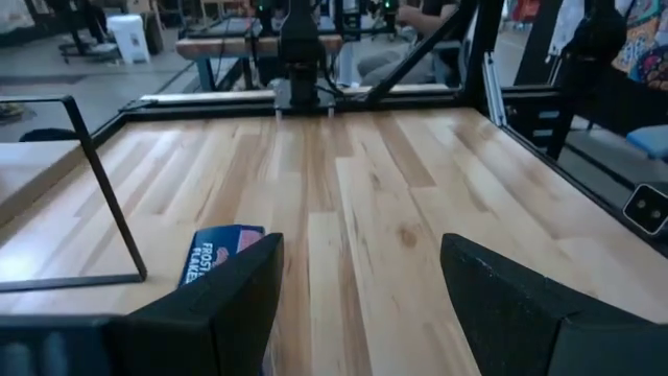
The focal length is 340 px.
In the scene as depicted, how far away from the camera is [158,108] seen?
2.349 feet

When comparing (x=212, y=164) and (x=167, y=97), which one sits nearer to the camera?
(x=212, y=164)

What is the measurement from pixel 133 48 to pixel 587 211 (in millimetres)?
5384

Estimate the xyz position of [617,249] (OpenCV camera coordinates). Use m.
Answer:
(0.297, 0.061, 0.354)

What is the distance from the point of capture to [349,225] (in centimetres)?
39.8

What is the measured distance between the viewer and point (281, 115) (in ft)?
2.283

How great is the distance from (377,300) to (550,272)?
0.176 m

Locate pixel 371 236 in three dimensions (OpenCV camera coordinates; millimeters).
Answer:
(39, 51, 379)

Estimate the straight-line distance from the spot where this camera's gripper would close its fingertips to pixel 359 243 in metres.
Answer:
0.263

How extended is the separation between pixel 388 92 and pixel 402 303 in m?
0.563

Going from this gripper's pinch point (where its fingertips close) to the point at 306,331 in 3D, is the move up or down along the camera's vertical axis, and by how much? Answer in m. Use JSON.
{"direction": "down", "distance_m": 0.097}

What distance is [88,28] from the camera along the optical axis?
175.08 inches

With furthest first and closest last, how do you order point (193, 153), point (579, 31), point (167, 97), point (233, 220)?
point (167, 97), point (579, 31), point (193, 153), point (233, 220)

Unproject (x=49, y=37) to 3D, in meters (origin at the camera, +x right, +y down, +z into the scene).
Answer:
(-3.918, -2.105, 4.578)

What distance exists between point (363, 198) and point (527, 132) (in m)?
0.535

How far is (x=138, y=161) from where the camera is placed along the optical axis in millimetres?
544

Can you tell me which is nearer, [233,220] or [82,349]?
[82,349]

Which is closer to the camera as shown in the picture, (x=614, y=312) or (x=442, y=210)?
(x=614, y=312)

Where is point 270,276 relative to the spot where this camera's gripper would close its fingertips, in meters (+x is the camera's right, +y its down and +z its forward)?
(-0.027, 0.004, -0.020)

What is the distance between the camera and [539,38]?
275.2 centimetres

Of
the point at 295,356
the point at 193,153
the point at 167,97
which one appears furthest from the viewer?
the point at 167,97

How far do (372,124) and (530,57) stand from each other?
9.446ft

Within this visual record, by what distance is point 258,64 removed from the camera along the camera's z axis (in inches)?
64.29

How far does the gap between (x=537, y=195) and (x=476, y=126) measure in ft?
0.782

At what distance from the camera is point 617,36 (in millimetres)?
654

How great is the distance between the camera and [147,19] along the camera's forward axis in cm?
454.9

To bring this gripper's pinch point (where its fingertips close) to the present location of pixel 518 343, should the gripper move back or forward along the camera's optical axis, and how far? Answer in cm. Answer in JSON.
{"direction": "back", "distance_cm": 4.1}
